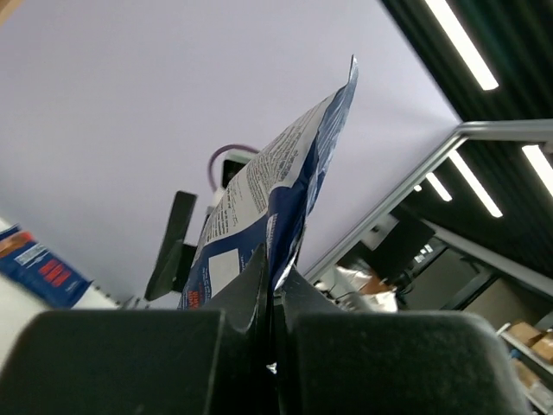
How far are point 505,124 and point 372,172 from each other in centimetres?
30.9

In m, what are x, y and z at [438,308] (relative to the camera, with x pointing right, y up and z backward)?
(2.263, -1.371, -4.708)

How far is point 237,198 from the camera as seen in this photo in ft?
0.587

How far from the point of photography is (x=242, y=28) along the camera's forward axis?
2.426 ft

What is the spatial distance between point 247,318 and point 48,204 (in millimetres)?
882

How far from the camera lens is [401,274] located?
969 mm

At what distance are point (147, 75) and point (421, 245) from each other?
82.9 cm

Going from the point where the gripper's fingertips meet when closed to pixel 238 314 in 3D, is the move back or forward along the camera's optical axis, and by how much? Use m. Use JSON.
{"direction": "back", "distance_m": 0.074}

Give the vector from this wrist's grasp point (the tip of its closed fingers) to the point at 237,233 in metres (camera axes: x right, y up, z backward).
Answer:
(-0.018, 0.008, -0.018)

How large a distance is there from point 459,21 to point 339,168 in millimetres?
1896

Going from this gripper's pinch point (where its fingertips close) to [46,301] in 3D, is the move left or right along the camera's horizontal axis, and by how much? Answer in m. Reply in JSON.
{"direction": "left", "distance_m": 0.427}

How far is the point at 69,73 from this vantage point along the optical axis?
71.9 centimetres

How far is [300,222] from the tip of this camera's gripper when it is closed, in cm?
3.2

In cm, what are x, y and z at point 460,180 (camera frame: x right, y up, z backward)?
(213.1, 35.5, -389.2)

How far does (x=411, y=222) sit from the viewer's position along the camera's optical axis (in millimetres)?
977

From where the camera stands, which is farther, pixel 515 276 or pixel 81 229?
pixel 515 276

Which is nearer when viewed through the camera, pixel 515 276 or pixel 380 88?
pixel 380 88

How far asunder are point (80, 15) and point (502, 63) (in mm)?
2338

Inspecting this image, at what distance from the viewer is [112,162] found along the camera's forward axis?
77.6 centimetres

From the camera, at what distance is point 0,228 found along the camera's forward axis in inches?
26.67

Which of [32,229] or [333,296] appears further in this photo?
[333,296]

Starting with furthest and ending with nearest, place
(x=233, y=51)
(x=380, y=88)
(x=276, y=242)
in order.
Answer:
(x=380, y=88)
(x=233, y=51)
(x=276, y=242)

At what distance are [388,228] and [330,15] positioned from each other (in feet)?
1.956

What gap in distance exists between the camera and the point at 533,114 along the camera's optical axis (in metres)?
2.185

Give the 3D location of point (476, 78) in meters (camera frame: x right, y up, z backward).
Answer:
(1.376, 0.917, -2.307)

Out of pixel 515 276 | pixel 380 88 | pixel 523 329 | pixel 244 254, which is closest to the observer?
pixel 244 254

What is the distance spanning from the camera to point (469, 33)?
2086 millimetres
